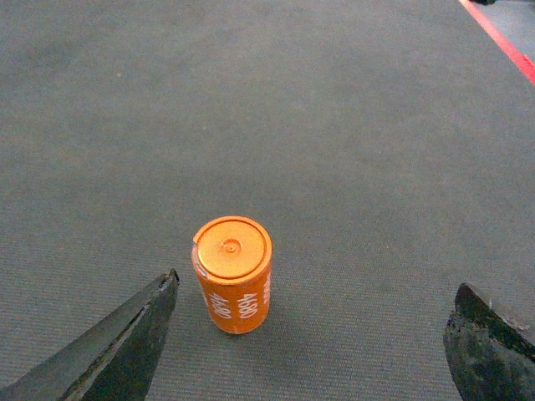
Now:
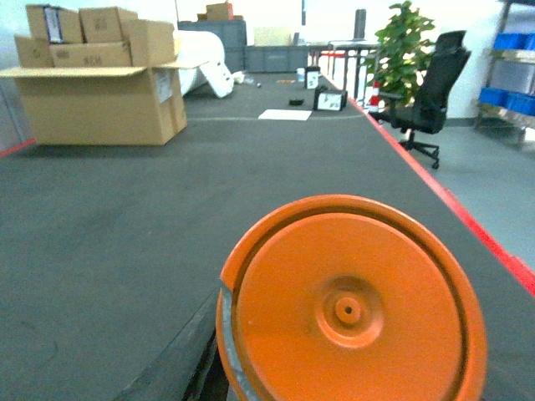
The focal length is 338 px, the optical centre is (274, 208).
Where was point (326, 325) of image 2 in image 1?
moved
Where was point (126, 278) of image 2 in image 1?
[81, 130]
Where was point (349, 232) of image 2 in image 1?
moved
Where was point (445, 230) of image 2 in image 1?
[517, 108]
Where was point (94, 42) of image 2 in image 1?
out of view
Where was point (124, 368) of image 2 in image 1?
[66, 249]
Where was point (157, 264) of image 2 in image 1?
[125, 115]
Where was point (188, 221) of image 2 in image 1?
[172, 65]
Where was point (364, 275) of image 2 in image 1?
moved
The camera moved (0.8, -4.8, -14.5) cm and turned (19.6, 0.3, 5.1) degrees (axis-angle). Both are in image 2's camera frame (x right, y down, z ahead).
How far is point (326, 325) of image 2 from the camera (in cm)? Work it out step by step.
In image 1: it moved, so can't triangulate
Depth by eye ≈ 6.7 cm
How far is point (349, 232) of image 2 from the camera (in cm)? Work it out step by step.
In image 1: it moved, so can't triangulate
Depth by eye ≈ 6.7 cm
